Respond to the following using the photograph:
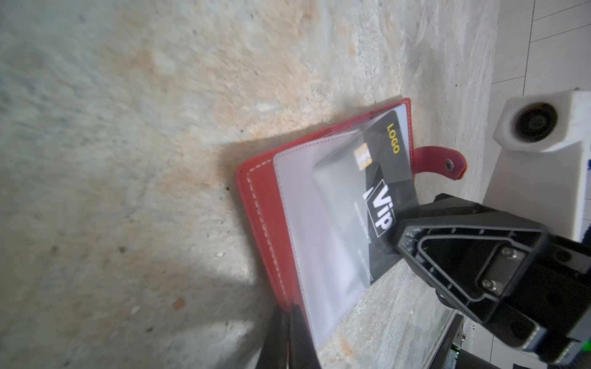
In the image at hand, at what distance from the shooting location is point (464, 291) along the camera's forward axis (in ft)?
0.425

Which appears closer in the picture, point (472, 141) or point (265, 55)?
point (265, 55)

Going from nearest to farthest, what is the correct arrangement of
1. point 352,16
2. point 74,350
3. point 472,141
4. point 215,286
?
point 74,350 → point 215,286 → point 352,16 → point 472,141

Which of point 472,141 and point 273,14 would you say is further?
point 472,141

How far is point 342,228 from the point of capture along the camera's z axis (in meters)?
0.112

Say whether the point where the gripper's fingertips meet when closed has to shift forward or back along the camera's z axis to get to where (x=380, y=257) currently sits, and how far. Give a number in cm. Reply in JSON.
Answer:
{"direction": "forward", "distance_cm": 4.5}

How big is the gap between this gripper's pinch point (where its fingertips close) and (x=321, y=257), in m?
0.030

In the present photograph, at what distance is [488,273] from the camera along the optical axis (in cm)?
12.6

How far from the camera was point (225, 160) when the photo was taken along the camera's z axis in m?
0.071

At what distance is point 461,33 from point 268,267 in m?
0.346

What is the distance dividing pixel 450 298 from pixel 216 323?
146 mm

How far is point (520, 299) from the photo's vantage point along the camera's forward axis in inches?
4.69

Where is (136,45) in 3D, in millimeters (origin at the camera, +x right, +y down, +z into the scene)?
(-39, -37, 54)

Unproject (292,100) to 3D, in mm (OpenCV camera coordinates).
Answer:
(3, -38, 89)

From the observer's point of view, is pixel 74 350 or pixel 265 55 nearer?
pixel 74 350

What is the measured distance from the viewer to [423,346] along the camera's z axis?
0.255m

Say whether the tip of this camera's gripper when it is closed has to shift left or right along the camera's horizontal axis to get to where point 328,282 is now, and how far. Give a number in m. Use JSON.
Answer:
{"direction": "right", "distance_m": 0.024}

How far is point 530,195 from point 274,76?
0.545 ft

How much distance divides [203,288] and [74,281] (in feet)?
0.107

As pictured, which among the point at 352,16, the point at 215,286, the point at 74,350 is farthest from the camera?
the point at 352,16

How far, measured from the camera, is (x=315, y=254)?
4.02 inches

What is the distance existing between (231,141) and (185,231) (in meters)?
0.032

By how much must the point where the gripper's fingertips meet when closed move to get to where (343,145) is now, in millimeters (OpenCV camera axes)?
(30, -75, 13)

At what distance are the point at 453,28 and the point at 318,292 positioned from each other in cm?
30.2

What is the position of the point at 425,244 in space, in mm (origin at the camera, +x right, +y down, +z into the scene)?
(94, 31, 138)

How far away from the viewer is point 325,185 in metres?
0.101

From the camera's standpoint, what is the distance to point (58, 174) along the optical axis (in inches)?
1.84
